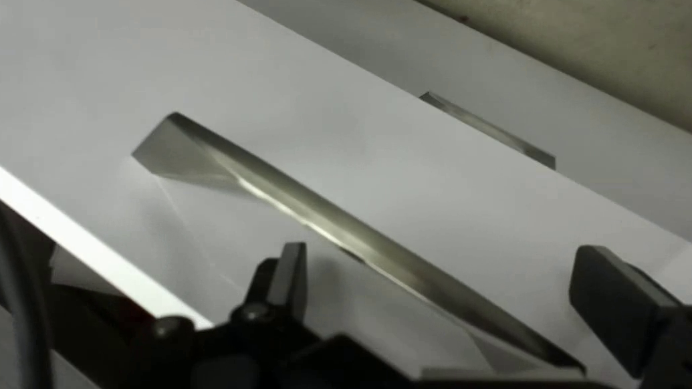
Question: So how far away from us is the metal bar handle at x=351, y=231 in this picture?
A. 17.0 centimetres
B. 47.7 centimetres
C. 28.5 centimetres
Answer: A. 17.0 centimetres

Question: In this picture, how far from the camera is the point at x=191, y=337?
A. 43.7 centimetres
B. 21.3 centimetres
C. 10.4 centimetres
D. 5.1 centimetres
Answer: C. 10.4 centimetres

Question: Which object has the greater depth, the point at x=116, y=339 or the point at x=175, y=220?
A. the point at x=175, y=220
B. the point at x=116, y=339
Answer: B. the point at x=116, y=339

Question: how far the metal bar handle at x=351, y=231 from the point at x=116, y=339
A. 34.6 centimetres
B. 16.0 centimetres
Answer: B. 16.0 centimetres

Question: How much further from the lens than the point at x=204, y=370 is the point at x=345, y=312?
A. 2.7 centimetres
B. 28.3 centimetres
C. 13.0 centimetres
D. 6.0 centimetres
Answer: D. 6.0 centimetres

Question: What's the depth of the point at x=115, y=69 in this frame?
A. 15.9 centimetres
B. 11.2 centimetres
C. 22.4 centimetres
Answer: C. 22.4 centimetres

